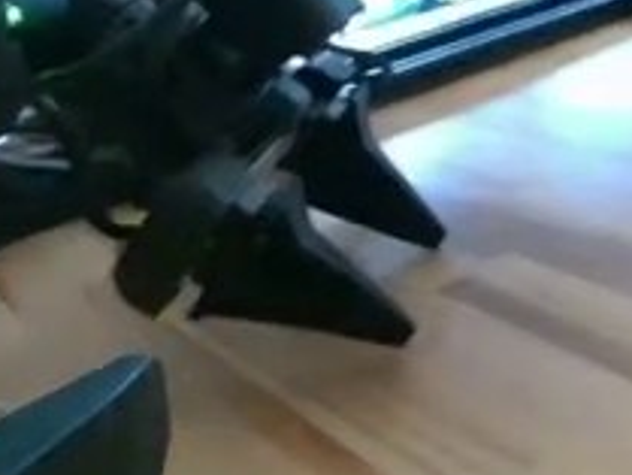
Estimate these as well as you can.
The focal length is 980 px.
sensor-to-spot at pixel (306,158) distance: 45.3 centimetres
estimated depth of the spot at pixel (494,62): 70.7 centimetres
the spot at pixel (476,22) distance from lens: 74.5 centimetres
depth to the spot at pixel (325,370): 37.1 centimetres
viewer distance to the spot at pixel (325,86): 44.6 centimetres
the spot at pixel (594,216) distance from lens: 45.0 centimetres
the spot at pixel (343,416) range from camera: 34.2 centimetres
